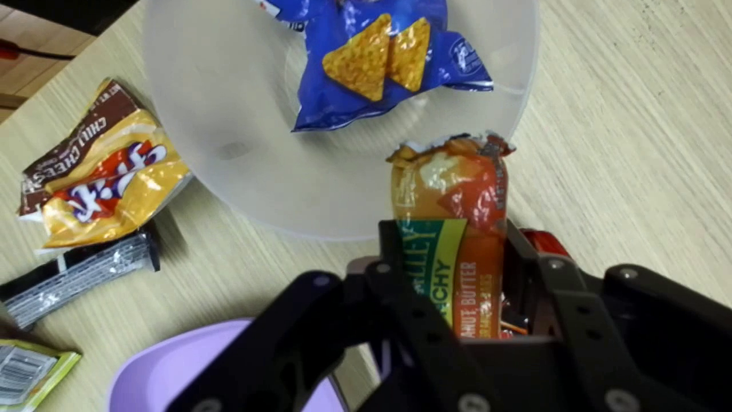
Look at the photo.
> What's the depth of the blue foil chip bag located at x=383, y=63 in this frame?
The range from the camera to the blue foil chip bag located at x=383, y=63 is 23.1 cm.
> What's the depth of the surface at x=100, y=347 in this frame?
The range from the camera to the surface at x=100, y=347 is 34.5 cm.
> What's the depth of the surface at x=458, y=126 in this frame?
The range from the camera to the surface at x=458, y=126 is 28.7 cm.
> What's the depth of the surface at x=521, y=39 in this frame?
The range from the camera to the surface at x=521, y=39 is 23.1 cm.
> What's the depth of the surface at x=187, y=143 in this frame?
The range from the camera to the surface at x=187, y=143 is 23.3 cm.
> What's the depth of the surface at x=54, y=214 in this frame?
The range from the camera to the surface at x=54, y=214 is 27.5 cm.
